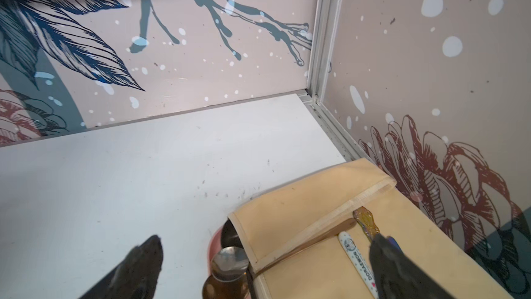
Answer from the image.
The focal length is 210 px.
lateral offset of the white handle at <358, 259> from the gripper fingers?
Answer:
Right by 11.4 cm.
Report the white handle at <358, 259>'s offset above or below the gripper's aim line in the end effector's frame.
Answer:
Down by 16.0 cm.
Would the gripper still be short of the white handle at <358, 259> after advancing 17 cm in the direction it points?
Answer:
No.
